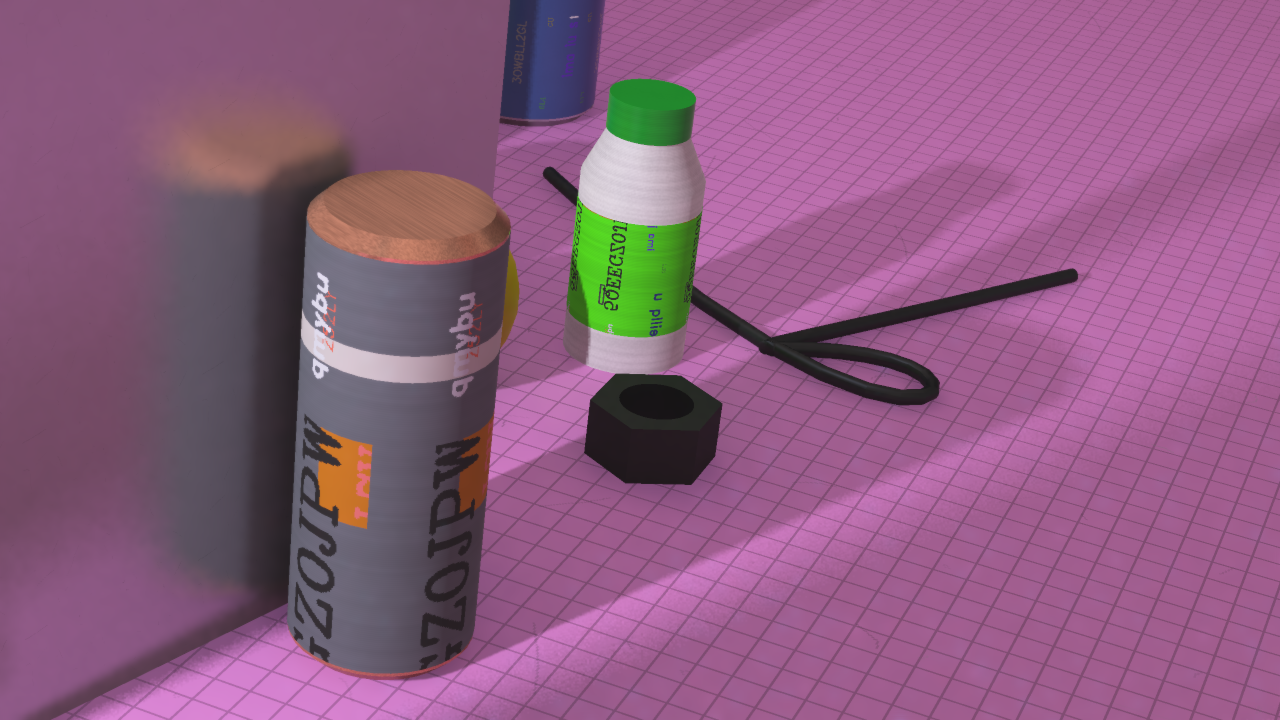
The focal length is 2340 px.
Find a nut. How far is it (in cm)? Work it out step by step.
Location: (653, 429)
Edge pixels: (588, 422), (717, 436)
Span in pixels = sqrt((717 - 588)^2 + (436 - 422)^2) = 130 px
Real span ≈ 4.3 cm
Distance = focal length * real span / span in pixels = 2340 * 4.3 / 130 = 77.4 cm
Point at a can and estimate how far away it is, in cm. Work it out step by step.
Location: (394, 420)
Edge pixels: (386, 679), (411, 171)
Span in pixels = sqrt((411 - 386)^2 + (679 - 171)^2) = 509 px
Real span ≈ 13.9 cm
Distance = focal length * real span / span in pixels = 2340 * 13.9 / 509 = 63.9 cm
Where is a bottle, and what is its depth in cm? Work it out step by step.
Location: (636, 233)
Edge pixels: (575, 219), (698, 233)
Span in pixels = sqrt((698 - 575)^2 + (233 - 219)^2) = 124 px
Real span ≈ 4.3 cm
Distance = focal length * real span / span in pixels = 2340 * 4.3 / 124 = 81.1 cm
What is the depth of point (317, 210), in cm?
60.3
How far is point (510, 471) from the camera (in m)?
0.761
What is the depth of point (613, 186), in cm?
80.3
